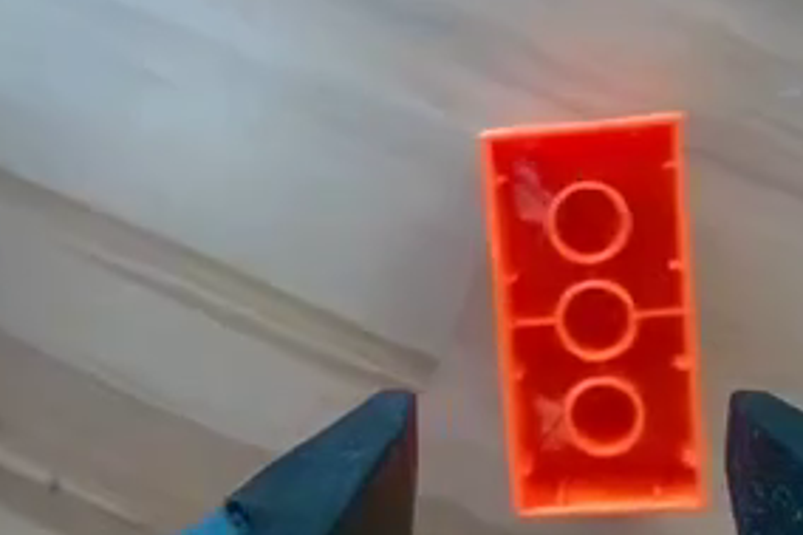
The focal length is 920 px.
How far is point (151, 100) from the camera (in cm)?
17.6
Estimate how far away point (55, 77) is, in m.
0.177
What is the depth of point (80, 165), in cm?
17.9
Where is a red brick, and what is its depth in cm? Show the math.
Pixel: (592, 309)
Opposite edges: (580, 123), (609, 512)
Span in pixels = sqrt((609 - 580)**2 + (512 - 123)**2) = 390 px
True span ~ 6.5 cm
Depth = focal length * true span / span in pixels = 920 * 6.5 / 390 = 15.3 cm
